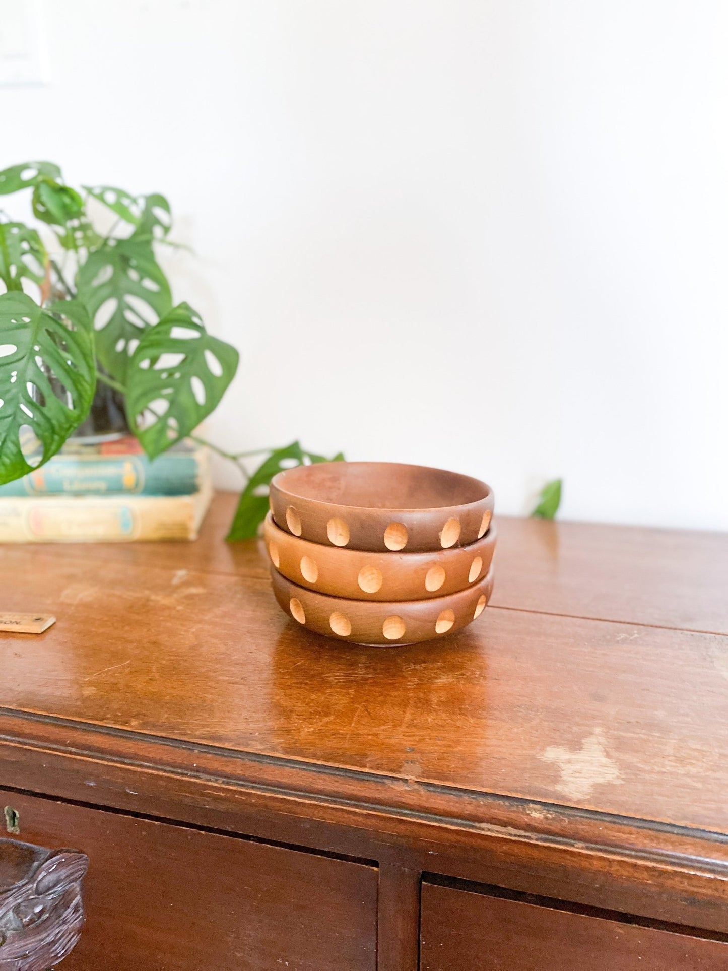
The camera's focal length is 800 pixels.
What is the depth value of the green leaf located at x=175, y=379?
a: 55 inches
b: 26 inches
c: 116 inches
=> b
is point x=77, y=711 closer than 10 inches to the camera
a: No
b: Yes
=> a
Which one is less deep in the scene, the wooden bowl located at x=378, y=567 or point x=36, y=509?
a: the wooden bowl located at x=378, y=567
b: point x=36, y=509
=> a
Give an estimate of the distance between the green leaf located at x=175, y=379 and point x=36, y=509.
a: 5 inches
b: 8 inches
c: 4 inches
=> b
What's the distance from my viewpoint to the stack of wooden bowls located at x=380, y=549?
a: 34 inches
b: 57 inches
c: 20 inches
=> c
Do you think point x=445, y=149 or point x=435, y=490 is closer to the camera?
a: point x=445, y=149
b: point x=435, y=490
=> b
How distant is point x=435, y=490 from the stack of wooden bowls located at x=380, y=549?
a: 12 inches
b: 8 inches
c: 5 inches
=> c
